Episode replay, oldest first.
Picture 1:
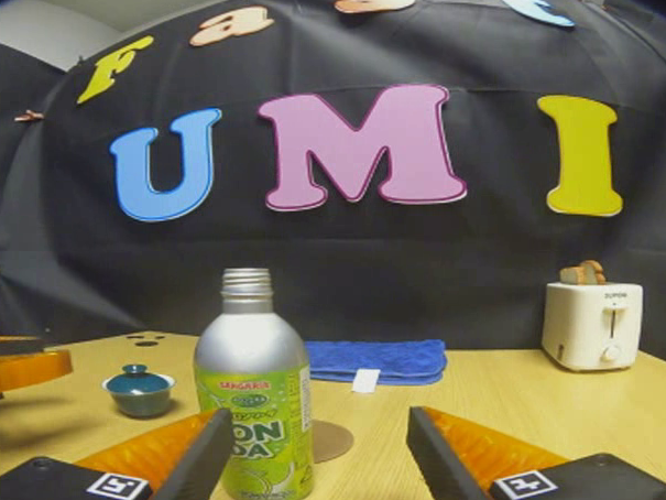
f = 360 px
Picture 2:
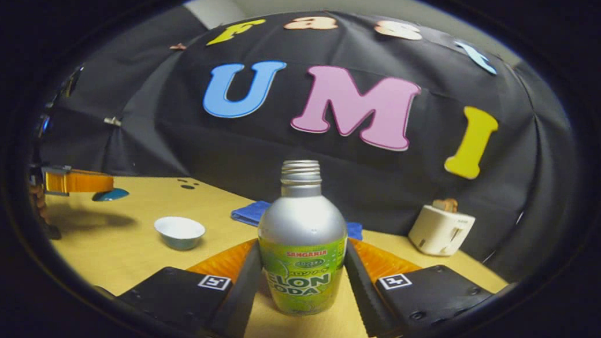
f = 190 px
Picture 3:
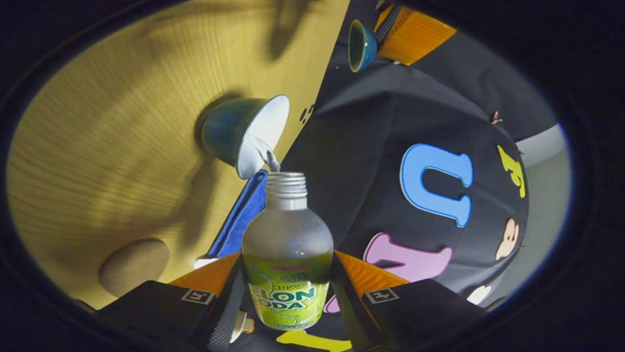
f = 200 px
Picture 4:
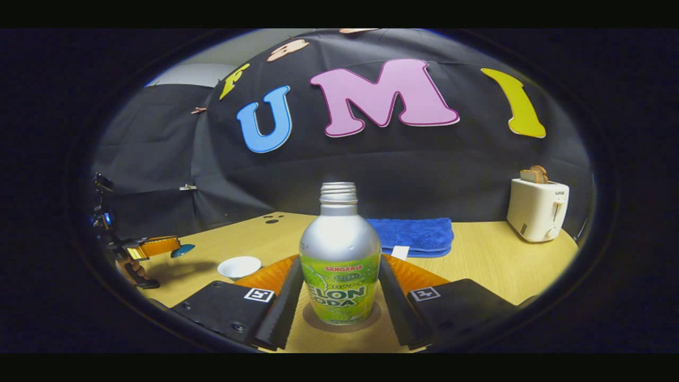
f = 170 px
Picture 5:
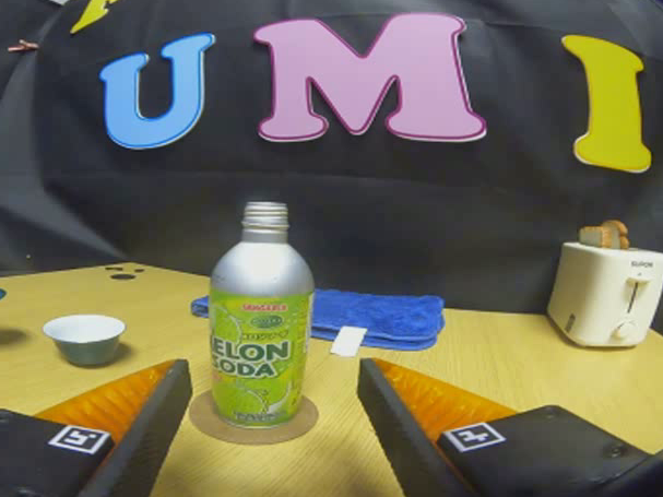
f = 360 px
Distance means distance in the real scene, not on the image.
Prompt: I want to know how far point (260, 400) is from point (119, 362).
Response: 6.7 in

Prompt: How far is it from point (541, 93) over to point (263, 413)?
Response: 22.8 in

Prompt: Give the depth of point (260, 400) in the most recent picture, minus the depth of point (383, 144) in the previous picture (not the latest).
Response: -7.4 in

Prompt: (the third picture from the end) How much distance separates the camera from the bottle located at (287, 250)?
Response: 3.9 in

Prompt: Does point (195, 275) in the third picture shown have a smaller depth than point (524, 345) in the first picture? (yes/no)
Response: yes

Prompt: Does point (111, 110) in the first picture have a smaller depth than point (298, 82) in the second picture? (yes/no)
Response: no

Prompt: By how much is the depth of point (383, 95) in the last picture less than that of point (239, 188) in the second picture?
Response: 5.6 in

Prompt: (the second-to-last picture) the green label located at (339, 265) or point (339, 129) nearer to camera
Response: the green label located at (339, 265)

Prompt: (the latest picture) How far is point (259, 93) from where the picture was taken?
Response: 20.4 in

